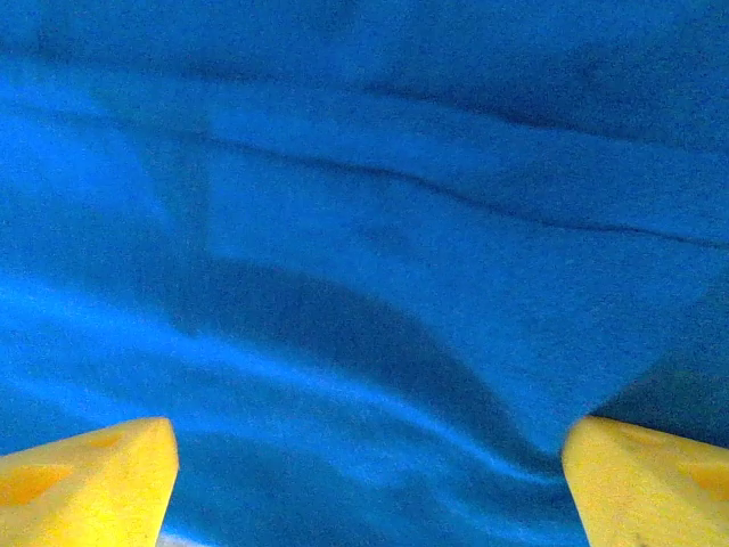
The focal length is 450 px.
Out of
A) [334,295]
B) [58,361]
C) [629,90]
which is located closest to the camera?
[629,90]

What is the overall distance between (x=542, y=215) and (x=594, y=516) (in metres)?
0.058

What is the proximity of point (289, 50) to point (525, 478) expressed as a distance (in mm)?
91

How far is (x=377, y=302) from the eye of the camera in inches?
3.39

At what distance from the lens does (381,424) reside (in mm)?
93

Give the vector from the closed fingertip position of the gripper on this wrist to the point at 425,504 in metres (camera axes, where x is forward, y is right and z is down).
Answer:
(0.007, 0.012, 0.018)

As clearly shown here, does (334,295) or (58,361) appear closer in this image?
(334,295)

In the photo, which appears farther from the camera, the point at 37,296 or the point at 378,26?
the point at 37,296

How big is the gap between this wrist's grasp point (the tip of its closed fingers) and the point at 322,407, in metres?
0.012

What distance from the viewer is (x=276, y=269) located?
87 millimetres

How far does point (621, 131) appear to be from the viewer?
66 mm

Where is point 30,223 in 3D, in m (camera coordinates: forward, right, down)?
(0.095, -0.073, -0.010)

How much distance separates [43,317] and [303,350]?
0.218ft

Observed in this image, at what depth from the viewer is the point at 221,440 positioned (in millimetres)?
109

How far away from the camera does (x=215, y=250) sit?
0.088 m

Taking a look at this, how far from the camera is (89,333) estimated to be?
0.339 feet

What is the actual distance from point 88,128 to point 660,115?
3.86 inches

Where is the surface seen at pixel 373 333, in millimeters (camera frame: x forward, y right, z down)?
(87, 1, 12)

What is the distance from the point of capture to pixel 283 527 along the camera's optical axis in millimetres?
118

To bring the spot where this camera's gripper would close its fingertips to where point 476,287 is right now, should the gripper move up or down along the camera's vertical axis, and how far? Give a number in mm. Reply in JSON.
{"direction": "up", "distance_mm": 32}

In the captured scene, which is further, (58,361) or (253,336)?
(58,361)

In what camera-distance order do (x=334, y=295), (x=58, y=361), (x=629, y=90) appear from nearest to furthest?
(x=629, y=90)
(x=334, y=295)
(x=58, y=361)

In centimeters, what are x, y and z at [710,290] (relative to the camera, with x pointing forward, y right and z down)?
(7.0, 5.4, 0.3)

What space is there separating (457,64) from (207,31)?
4.1cm

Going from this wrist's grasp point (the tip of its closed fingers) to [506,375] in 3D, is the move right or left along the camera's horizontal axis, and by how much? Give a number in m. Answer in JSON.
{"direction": "right", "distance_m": 0.025}

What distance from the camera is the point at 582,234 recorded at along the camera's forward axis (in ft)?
0.232

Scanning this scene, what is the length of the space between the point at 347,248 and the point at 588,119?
0.044m
